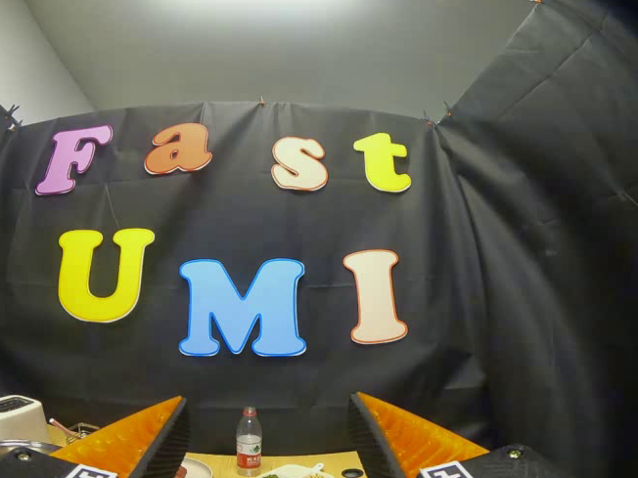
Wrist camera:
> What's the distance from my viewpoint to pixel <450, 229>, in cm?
About 97.1 centimeters.
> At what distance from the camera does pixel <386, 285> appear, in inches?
About 35.5 inches.
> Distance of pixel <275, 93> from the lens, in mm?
About 2474 millimeters.
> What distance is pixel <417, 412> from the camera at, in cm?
About 76.4 centimeters.
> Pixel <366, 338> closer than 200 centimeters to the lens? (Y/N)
Y.
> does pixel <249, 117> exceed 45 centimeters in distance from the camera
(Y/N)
Y.
